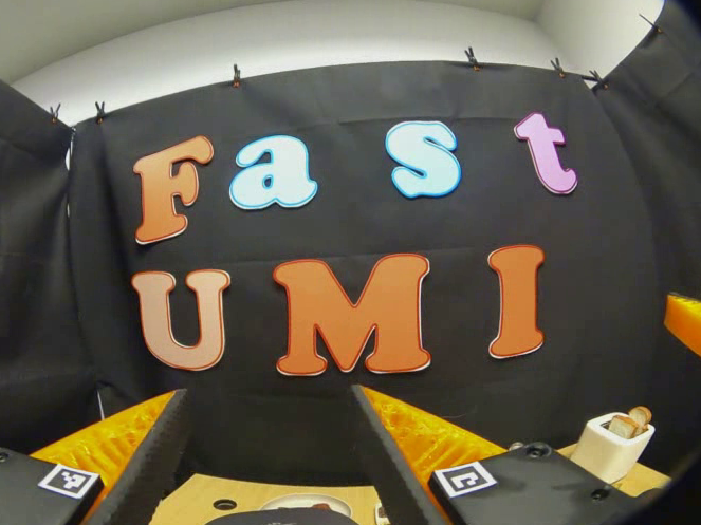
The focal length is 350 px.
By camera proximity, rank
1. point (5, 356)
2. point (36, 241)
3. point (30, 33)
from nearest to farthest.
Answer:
point (5, 356) < point (36, 241) < point (30, 33)

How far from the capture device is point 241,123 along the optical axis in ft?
2.84

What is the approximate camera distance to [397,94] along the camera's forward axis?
85.1cm

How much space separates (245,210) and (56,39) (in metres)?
2.19

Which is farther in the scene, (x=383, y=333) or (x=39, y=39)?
(x=39, y=39)

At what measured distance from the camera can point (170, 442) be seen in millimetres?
107

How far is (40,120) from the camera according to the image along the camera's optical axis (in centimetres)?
66.4

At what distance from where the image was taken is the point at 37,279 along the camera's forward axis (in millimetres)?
632

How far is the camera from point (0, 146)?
493mm

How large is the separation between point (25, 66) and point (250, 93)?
2158mm

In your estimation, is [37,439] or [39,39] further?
[39,39]

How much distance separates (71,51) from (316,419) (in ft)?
8.97

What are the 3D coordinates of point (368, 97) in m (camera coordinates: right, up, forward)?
(0.077, 0.522, 0.853)

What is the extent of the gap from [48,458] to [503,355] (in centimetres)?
83.4

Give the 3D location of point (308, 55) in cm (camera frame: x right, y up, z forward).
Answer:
(-12.7, 105.1, 124.4)

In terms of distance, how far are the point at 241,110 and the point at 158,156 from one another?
30.9 cm

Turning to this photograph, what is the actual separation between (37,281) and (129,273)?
11.39 inches

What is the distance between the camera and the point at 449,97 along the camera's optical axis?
33.15 inches

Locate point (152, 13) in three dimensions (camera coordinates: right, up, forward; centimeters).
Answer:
(-107.8, 177.8, 125.5)

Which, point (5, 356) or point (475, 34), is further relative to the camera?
point (475, 34)

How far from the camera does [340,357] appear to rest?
74.3 centimetres

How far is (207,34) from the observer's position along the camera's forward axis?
1.24 meters

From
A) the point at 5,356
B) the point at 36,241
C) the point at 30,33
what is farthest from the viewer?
the point at 30,33
